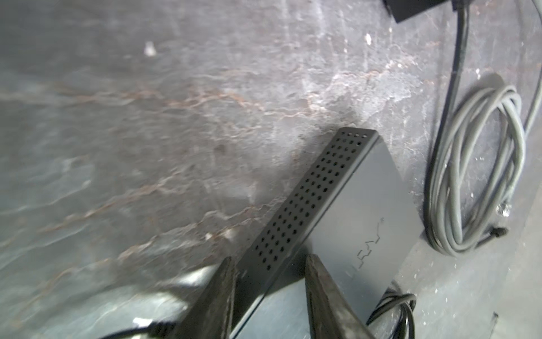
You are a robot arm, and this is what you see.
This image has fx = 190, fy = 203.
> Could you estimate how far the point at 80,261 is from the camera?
Its depth is about 7.4cm.
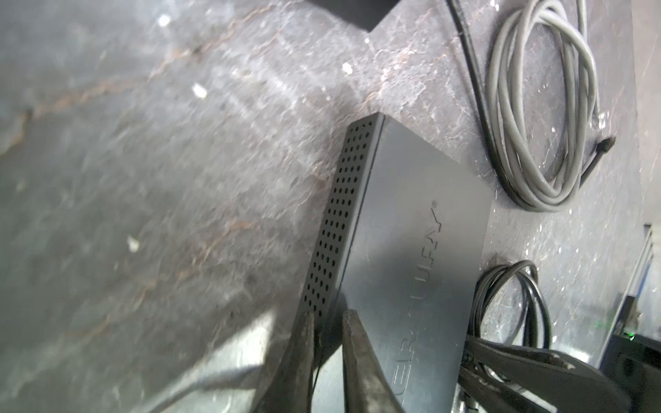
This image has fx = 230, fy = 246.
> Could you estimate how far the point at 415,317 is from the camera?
Its depth is about 11.5cm.
